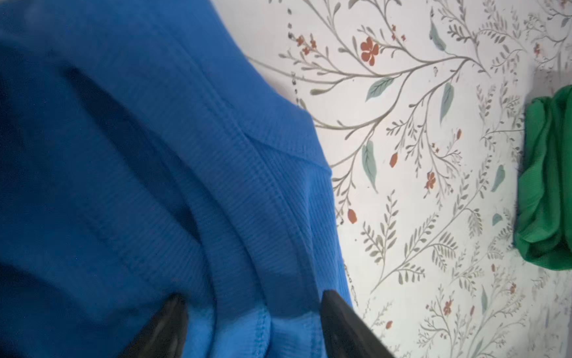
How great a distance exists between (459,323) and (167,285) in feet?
0.84

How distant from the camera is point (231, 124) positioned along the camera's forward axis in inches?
3.32

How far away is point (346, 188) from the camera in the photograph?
0.466 feet

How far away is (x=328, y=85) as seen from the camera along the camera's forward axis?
5.14 inches

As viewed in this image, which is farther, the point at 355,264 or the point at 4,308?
the point at 355,264

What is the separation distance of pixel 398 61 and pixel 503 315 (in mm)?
272

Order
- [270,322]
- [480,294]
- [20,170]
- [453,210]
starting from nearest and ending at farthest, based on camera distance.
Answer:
[20,170], [270,322], [453,210], [480,294]

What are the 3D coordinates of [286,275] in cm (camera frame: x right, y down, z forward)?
(-0.1, 4.0, 9.8)

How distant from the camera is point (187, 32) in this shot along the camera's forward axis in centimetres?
8.2

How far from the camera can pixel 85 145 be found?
0.07m

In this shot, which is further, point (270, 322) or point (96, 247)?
point (270, 322)

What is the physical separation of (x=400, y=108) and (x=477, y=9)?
0.395ft

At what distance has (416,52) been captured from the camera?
0.547 ft

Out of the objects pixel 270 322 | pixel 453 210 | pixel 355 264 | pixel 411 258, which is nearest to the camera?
pixel 270 322

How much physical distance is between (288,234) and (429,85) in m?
0.16

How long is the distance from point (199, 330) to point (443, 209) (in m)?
0.20

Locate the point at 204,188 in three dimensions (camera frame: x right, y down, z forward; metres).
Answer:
(-0.034, 0.004, 0.087)

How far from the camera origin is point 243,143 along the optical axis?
0.09 metres

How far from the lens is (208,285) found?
0.09 metres

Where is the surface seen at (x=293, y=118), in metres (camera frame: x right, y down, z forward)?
(0.003, -0.027, 0.107)

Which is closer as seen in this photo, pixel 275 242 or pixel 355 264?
pixel 275 242

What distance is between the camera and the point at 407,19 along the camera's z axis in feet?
0.53

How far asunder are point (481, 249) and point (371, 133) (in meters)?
0.17
